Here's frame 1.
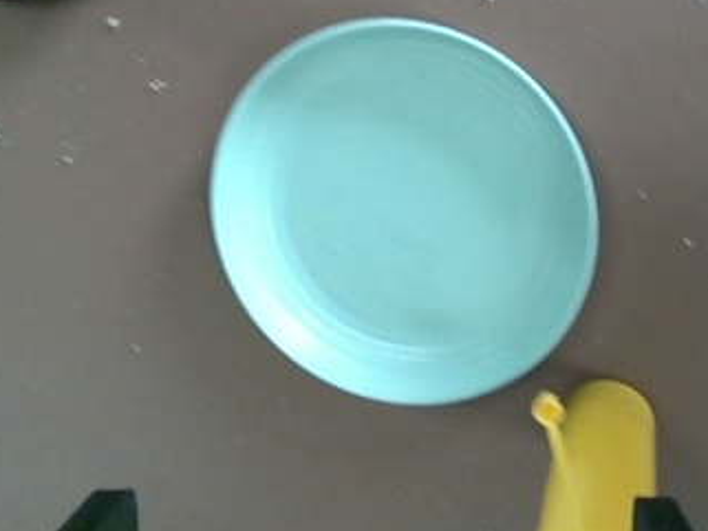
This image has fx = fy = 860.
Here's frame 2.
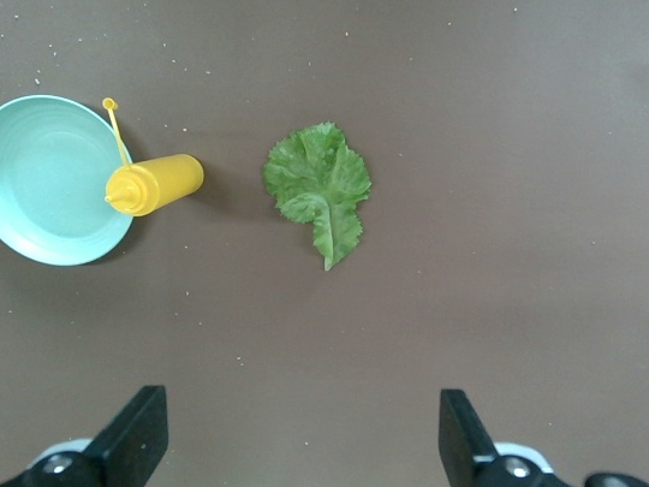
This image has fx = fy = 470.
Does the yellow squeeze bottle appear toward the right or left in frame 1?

right

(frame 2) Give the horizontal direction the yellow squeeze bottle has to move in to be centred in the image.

right

